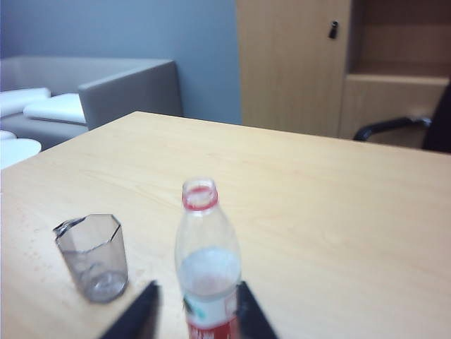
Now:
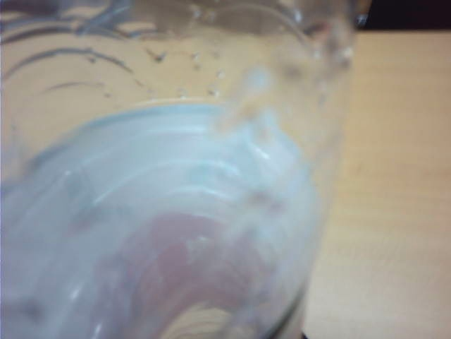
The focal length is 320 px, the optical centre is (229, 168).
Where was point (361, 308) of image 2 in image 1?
[318, 298]
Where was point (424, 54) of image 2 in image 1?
[437, 168]
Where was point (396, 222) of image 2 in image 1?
[353, 269]
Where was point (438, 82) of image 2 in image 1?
[432, 192]
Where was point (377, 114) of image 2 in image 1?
[376, 209]
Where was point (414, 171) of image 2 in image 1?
[379, 246]
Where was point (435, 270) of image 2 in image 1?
[361, 292]
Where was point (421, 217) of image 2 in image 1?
[368, 269]
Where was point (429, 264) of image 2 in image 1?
[359, 289]
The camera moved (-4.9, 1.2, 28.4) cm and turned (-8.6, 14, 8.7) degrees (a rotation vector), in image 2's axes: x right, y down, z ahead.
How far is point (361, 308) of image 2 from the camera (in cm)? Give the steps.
Match in image 1: (318, 298)
Lens distortion: small
Without the rotation = (318, 298) rotated by (8.6, -14, -8.7) degrees = (249, 233)
Disparity in x = 249 − 361 = -112 px
Pixels from centre = 249 − 229 = 20 px
Depth = (focal length × move right − pixels from centre × move ahead) ÷ disparity = (320 × (-4.9) − 20 × 28.4) ÷ (-112) = (-1568 − 568) ÷ (-112) = -2136 ÷ (-112) = 19.1 cm
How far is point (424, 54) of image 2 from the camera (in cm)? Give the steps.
Match in image 1: (437, 168)
Lens distortion: small
Without the rotation = (437, 168) rotated by (8.6, -14, -8.7) degrees = (336, 99)
Disparity in x = 336 − 424 = -88 px
Pixels from centre = 336 − 229 = 107 px
Depth = (focal length × move right − pixels from centre × move ahead) ÷ disparity = (320 × (-4.9) − 107 × 28.4) ÷ (-88) = (-1568 − 3038.8) ÷ (-88) = -4606.8 ÷ (-88) = 52.4 cm
